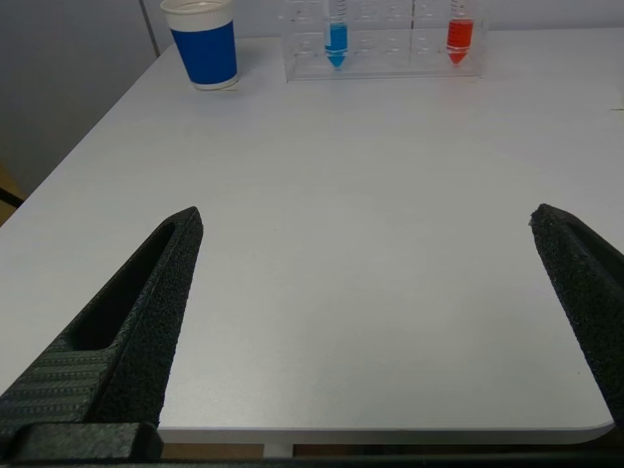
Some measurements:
The distance from the camera to point (310, 350) comes out to 0.240 meters.
The estimated depth of point (72, 292) from the camera is 0.290 meters.
Measured from the camera, point (456, 279) is 0.267 meters away.
The z-distance from the camera to point (47, 404) is 0.067 meters.
The distance between the lens and point (550, 359) is 0.220 meters.
